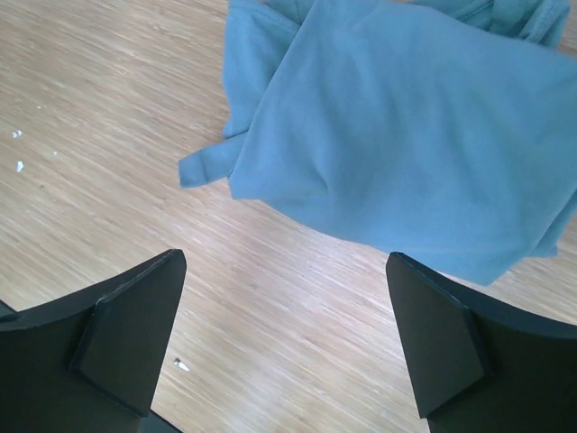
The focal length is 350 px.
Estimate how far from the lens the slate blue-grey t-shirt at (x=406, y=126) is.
10.8 inches.

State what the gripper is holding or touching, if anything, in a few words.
nothing

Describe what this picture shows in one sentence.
A blue piece of fabric, possibly a garment, lies loosely folded on a light wood-grain surface in front of two dark gripper fingers.

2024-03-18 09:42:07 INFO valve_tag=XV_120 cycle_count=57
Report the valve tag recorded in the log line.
The valve tag is XV_120.

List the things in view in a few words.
blue fabric, wood-grain surface, dark gripper fingers, small white specks

